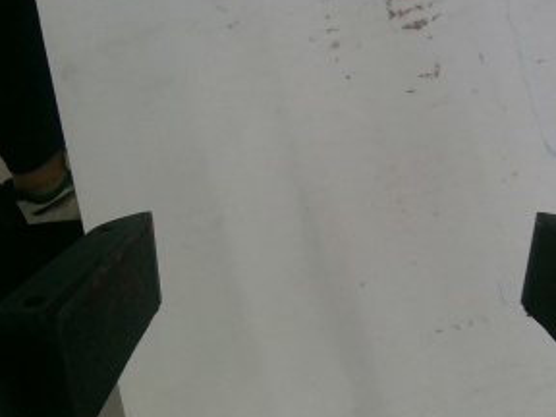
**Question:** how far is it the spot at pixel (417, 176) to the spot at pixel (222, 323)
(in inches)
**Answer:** 6.1in

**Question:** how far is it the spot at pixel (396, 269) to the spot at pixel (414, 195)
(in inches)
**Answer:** 1.9in

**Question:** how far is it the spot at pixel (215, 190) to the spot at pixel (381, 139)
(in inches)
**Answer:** 4.4in

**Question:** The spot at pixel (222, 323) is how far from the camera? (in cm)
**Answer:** 26.8cm

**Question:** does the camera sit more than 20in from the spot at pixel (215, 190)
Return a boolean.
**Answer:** false

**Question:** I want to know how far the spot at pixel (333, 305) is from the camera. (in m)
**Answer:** 0.265m

